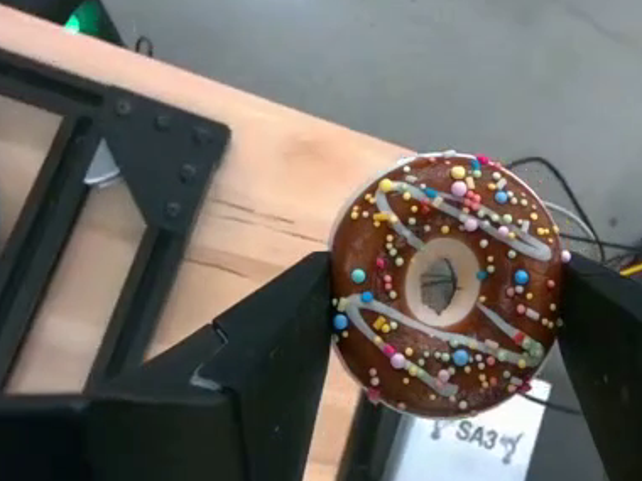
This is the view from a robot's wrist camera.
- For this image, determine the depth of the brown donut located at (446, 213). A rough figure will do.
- Depth: 4 in.
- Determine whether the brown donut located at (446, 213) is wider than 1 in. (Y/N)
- Y
